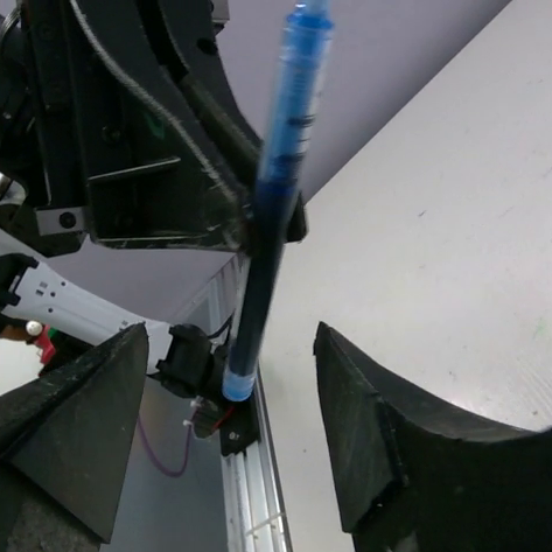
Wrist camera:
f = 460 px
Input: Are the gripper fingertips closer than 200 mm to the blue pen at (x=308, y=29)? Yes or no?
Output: yes
